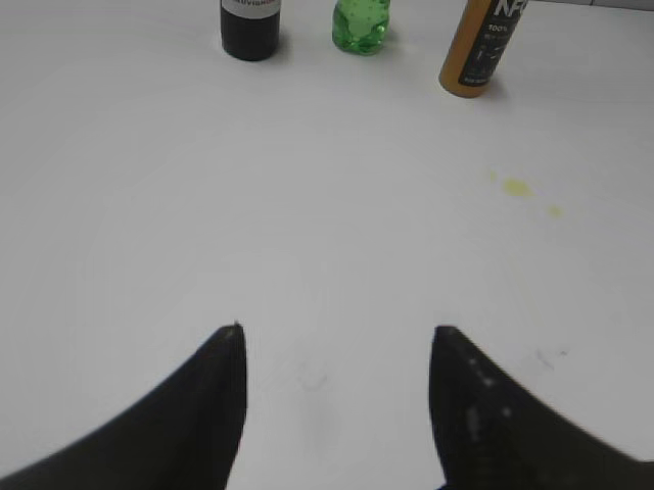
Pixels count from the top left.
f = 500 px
To push the green soda bottle at column 360, row 19 toward the wine bottle at column 248, row 20, should I put my hand on the left or right side of the green soda bottle at column 360, row 19, as seen from the camera?
Right

Is this statement true or false: the wine bottle at column 248, row 20 is not to the left of the green soda bottle at column 360, row 19?
False

